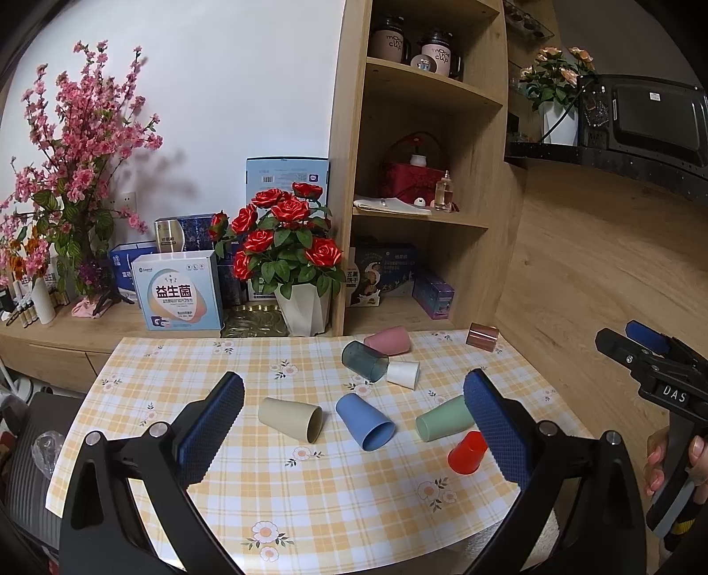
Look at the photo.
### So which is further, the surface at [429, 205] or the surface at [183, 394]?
The surface at [429, 205].

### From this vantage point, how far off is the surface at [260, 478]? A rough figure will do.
35 cm.

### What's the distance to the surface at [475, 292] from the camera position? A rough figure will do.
80 cm.

